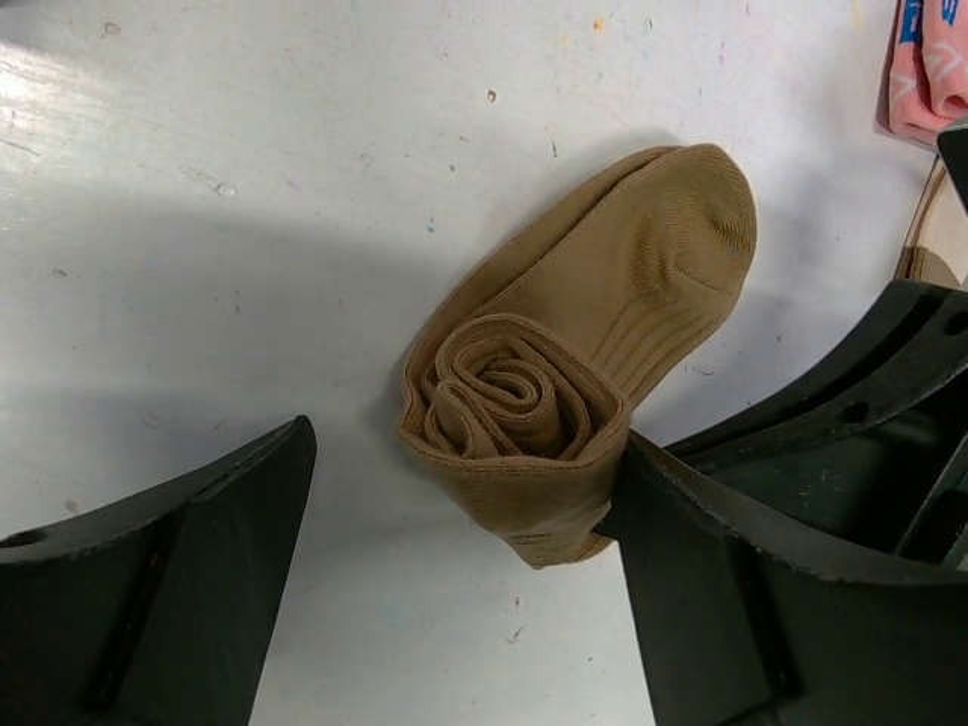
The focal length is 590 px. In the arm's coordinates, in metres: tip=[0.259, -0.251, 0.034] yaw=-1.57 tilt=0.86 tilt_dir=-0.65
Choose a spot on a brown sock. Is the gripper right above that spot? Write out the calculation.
Brown sock: pixel (530, 371)
Where the gripper would land: (458, 437)
Offset right in the image ≈ 0.017 m
Offset up in the image ≈ 0.017 m
Image right, in the arm's axes = (cos(yaw), sin(yaw)) = (cos(-1.57), sin(-1.57)) = (0.001, -1.000)
Image up, in the arm's axes = (-sin(yaw), cos(yaw)) = (1.000, 0.001)
Move = offset right × image right + offset up × image up = 0.017 × (0.001, -1.000) + 0.017 × (1.000, 0.001) = (0.017, -0.017) m
Target = tip + move = (0.259, -0.251) + (0.017, -0.017) = (0.276, -0.268) m
Length of the move = √(0.017² + (-0.017)²) = 0.024 m
Lined up (within 0.02 m)? 0.024 ≥ 0.02, so no
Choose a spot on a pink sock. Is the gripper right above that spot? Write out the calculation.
Pink sock: pixel (912, 120)
Where the gripper would land: (458, 437)
Offset right in the image ≈ 0.233 m
Offset up in the image ≈ 0.100 m
Image right, in the arm's axes = (cos(yaw), sin(yaw)) = (cos(-1.57), sin(-1.57)) = (0.001, -1.000)
Image up, in the arm's axes = (-sin(yaw), cos(yaw)) = (1.000, 0.001)
Move = offset right × image right + offset up × image up = 0.233 × (0.001, -1.000) + 0.100 × (1.000, 0.001) = (0.100, -0.233) m
Target = tip + move = (0.259, -0.251) + (0.100, -0.233) = (0.359, -0.484) m
Length of the move = √(0.100² + (-0.233)²) = 0.254 m
Lined up (within 0.02 m)? 0.254 ≥ 0.02, so no
